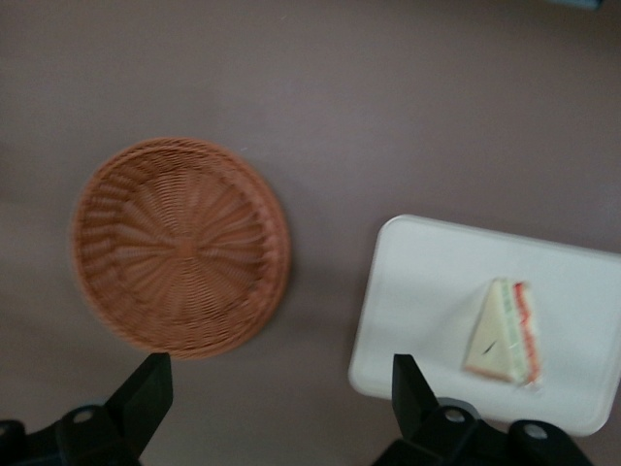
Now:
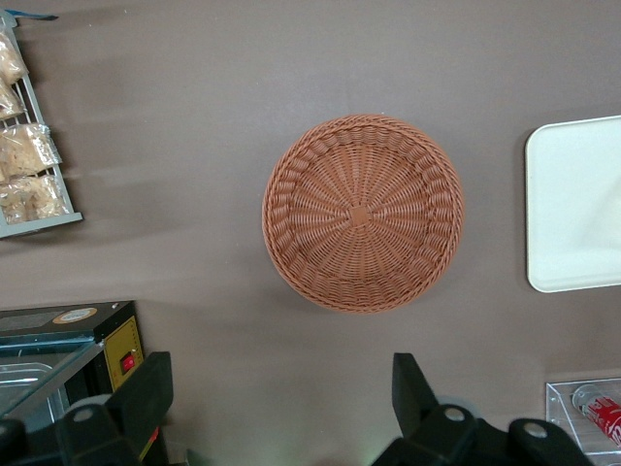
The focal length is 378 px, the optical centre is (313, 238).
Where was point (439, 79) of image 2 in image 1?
[310, 133]
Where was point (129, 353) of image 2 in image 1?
out of view
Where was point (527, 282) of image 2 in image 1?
[350, 376]
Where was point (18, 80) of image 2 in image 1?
out of view
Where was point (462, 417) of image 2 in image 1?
on the gripper
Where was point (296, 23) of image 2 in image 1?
[180, 29]
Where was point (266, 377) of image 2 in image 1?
[44, 392]
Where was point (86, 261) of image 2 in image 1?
out of view
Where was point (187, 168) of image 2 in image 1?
[24, 139]
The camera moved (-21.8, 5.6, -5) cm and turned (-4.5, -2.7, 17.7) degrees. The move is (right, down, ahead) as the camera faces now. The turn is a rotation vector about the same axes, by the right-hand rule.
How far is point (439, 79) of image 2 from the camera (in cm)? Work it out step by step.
In image 1: (310, 133)
Lens distortion: small
Corrected for the turn = (310, 133) rotated by (4.5, 2.7, -17.7) degrees = (291, 104)
Shift in x = 291 − 439 = -148 px
Pixels from centre = 291 − 313 = -22 px
Depth = (focal length × move right − pixels from centre × move ahead) ÷ shift = (378 × (-21.8) − (-22) × (-5)) ÷ (-148) = (-8240.4 − 110) ÷ (-148) = -8350.4 ÷ (-148) = 56.4 cm
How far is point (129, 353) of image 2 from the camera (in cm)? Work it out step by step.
In image 1: out of view, so can't triangulate
Estimated depth ≈ 60.8 cm
